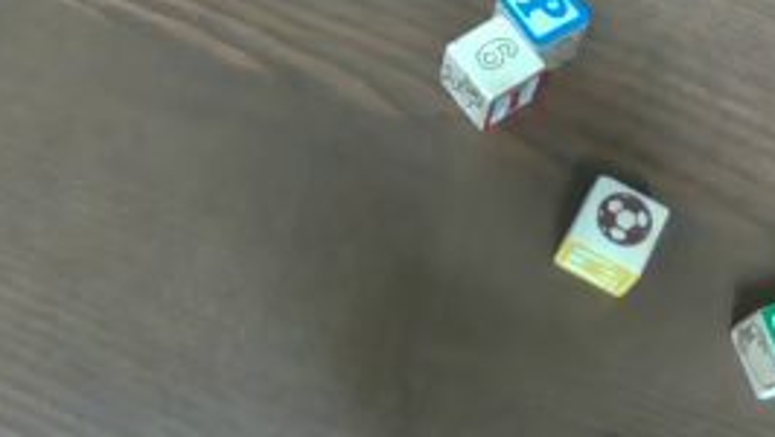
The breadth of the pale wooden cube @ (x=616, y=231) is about 30 mm.
